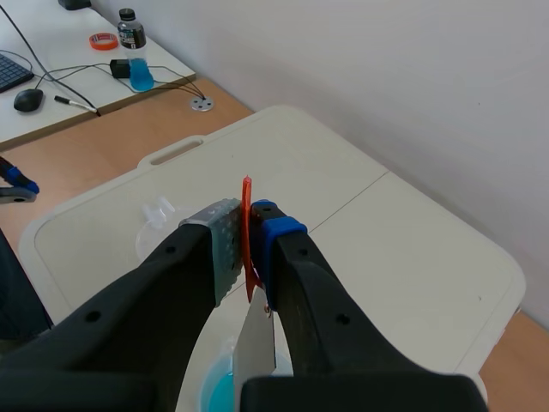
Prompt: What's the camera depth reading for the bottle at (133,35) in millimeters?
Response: 917

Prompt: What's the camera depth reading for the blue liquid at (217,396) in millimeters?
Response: 349

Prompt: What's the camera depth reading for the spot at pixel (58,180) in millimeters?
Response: 801

